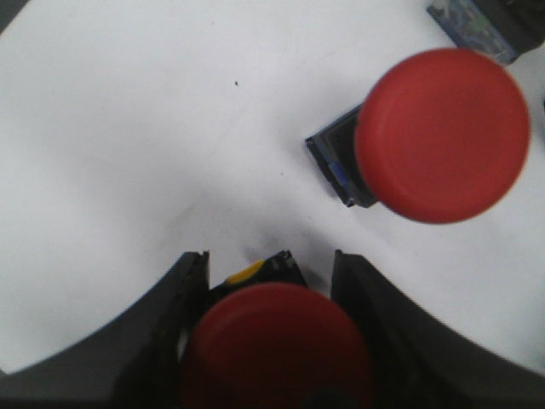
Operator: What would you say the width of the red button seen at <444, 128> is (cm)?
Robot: 3.8 cm
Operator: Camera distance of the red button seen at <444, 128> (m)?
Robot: 0.090 m
